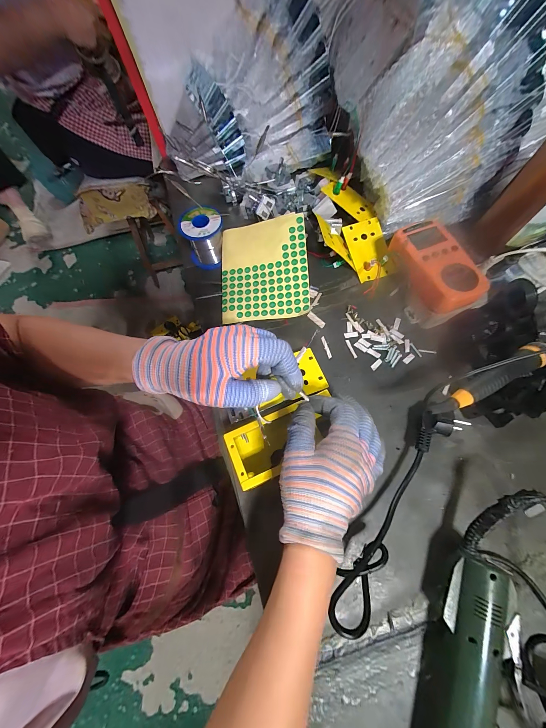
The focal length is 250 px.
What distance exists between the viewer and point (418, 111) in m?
0.28

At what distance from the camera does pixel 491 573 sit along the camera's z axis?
0.22m

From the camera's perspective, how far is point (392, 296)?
377mm

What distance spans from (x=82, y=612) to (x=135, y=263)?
5.444 feet

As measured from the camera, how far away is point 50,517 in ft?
0.63

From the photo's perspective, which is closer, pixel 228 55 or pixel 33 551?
pixel 33 551

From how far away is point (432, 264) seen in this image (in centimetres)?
31.9

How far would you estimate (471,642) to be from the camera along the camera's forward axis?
8.37 inches

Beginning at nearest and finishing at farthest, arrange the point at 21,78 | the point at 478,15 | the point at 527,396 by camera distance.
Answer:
the point at 478,15, the point at 527,396, the point at 21,78

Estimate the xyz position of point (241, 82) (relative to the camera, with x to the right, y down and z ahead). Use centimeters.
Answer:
(-5.1, -46.0, 41.0)

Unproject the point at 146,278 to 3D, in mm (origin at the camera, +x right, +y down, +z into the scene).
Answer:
(-720, -486, 1432)

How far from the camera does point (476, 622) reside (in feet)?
0.71

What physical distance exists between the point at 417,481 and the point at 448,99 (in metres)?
0.43

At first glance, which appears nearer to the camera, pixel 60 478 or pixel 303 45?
pixel 60 478

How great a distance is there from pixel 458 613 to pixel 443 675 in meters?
0.06

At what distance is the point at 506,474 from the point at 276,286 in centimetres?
36.7

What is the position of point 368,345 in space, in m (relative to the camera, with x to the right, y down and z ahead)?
(0.134, -0.026, 0.351)

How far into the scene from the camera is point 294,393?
249mm

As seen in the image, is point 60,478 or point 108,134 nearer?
point 60,478

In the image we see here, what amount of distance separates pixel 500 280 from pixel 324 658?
492 mm

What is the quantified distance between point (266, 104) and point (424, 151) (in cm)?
30.5

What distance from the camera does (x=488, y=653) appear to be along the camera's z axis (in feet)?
0.68

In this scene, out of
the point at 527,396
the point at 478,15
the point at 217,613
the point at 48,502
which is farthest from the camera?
the point at 217,613
